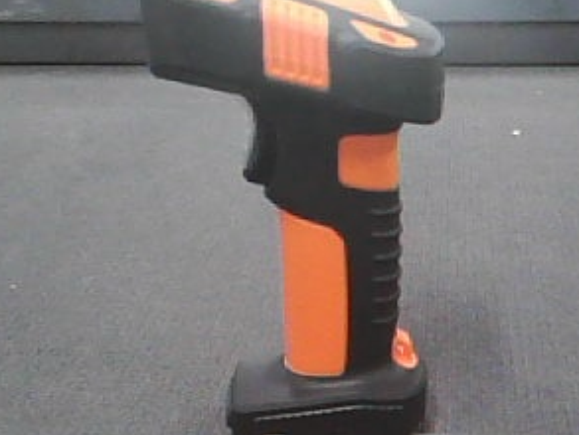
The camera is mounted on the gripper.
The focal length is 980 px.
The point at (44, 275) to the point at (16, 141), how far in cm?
Approximately 25.1 cm.
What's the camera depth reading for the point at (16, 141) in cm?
Around 75.2 cm.
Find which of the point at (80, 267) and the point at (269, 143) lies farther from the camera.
The point at (80, 267), by depth.
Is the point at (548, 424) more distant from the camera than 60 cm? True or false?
false
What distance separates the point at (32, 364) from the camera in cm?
It's about 44.2 cm away.
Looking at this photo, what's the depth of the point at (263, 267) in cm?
The camera is 52.1 cm from the point at (263, 267).
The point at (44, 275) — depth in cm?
Its depth is about 52.8 cm.
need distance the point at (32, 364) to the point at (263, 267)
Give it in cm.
Close to 13.1 cm.
